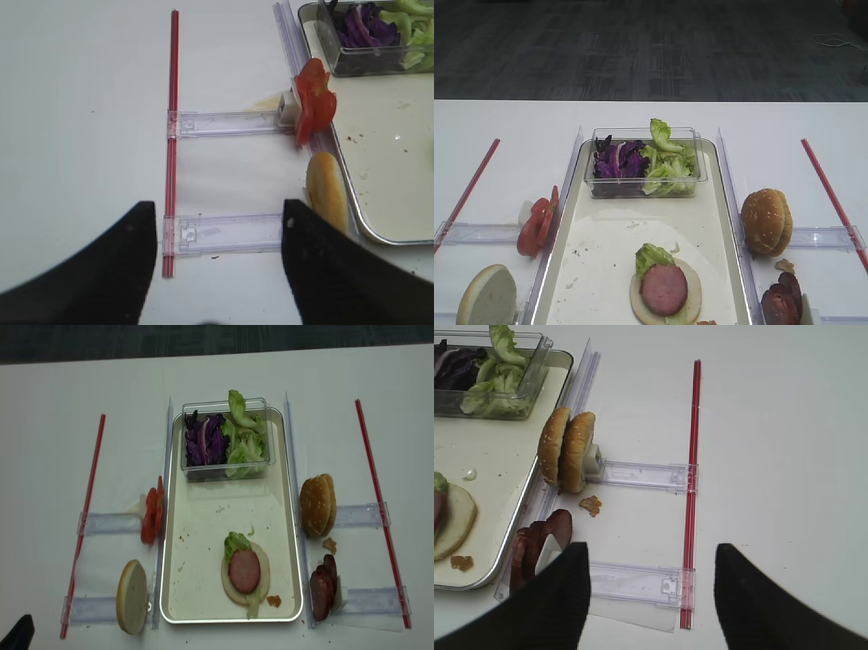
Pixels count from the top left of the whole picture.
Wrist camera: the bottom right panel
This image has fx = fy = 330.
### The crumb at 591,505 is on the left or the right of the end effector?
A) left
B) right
A) left

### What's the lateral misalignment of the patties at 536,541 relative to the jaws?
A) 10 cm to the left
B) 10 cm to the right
A) 10 cm to the left

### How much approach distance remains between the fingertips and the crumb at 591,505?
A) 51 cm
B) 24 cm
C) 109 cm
B) 24 cm

